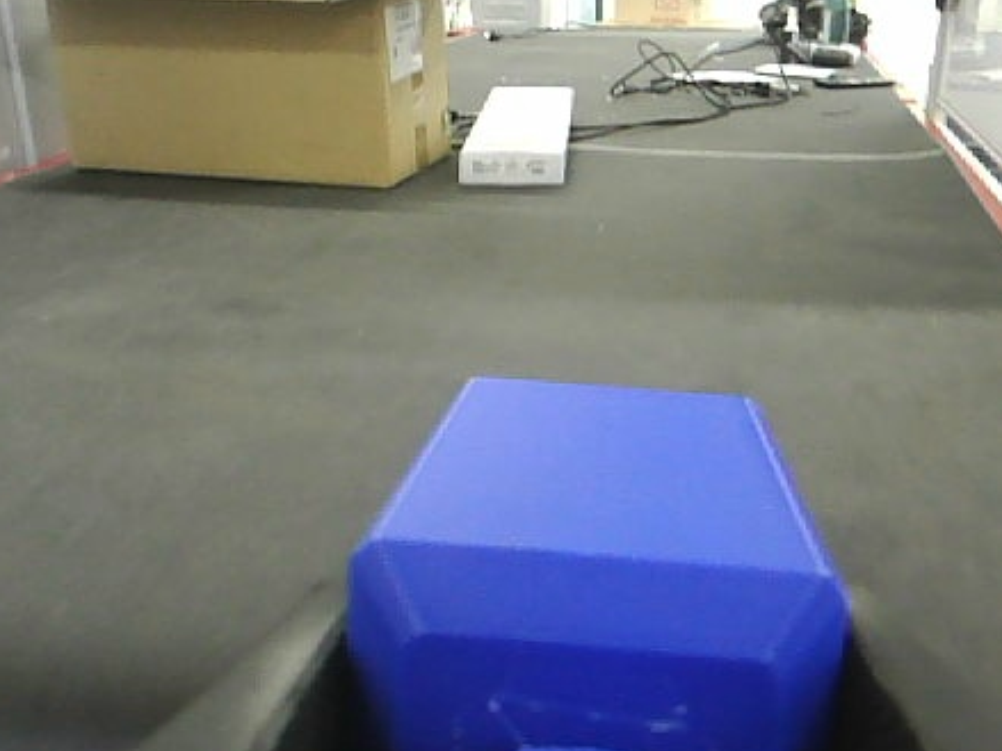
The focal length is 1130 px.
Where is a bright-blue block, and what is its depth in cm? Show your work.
Pixel: (592, 569)
Edges: (353, 649), (830, 690)
Size in pixels = sqrt((830 - 353)^2 + (690 - 649)^2) = 479 px
Physical size ≈ 4.3 cm
Depth = focal length * physical size / size in pixels = 1130 * 4.3 / 479 = 10.1 cm
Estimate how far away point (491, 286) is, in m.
1.100
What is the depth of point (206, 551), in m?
0.634
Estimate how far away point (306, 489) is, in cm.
70.3
